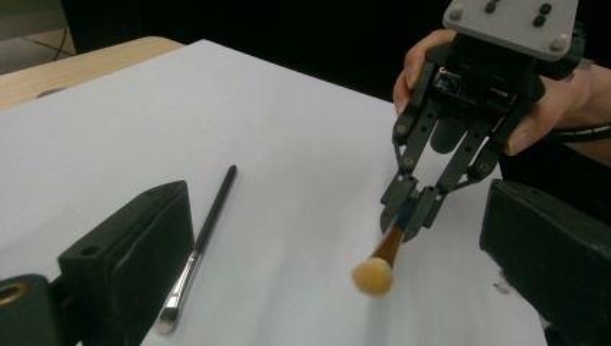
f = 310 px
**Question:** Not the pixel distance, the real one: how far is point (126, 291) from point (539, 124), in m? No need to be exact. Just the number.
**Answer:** 0.23

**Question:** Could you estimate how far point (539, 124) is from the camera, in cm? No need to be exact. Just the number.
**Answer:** 19

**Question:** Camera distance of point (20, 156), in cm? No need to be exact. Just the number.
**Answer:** 25

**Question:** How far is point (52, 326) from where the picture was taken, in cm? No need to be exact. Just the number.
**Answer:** 5

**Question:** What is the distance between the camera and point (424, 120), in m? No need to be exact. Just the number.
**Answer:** 0.21

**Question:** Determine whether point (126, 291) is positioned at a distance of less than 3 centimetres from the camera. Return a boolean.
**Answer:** false

